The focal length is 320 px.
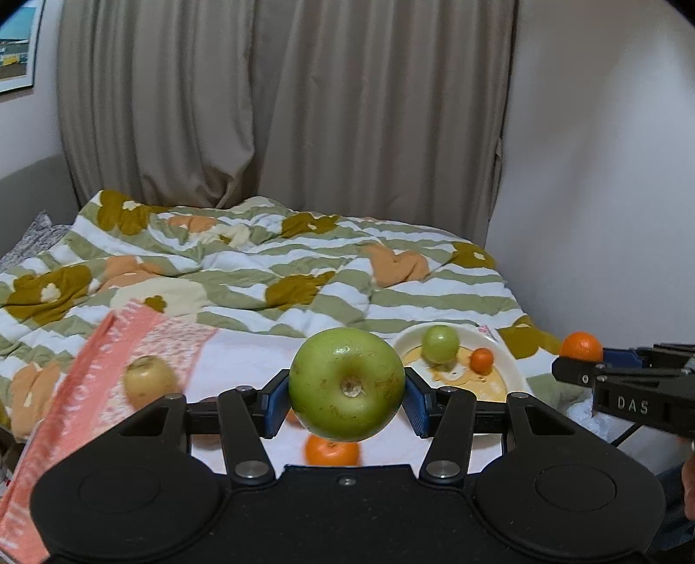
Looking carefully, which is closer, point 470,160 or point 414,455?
point 414,455

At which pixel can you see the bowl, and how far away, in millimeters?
(515, 375), 415 millimeters

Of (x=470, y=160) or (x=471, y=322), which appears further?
(x=470, y=160)

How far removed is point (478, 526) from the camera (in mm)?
44

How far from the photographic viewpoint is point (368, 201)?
149.9 centimetres

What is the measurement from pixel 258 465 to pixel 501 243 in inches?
58.12

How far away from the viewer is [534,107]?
0.953m

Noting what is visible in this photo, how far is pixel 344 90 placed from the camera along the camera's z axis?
118.6 centimetres

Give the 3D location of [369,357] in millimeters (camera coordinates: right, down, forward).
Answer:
(9, 22, 128)

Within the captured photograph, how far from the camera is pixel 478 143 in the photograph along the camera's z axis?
4.287 feet

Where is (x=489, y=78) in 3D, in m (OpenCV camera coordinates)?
(0.633, -1.004, 1.096)

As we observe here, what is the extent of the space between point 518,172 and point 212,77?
133.2 centimetres

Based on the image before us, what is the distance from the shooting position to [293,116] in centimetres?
122.5

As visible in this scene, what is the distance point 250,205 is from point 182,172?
36.9 centimetres

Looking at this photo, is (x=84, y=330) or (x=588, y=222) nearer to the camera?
(x=84, y=330)

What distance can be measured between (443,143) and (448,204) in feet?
1.032

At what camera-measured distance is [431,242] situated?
4.098 ft

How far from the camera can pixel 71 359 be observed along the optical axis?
0.575 meters
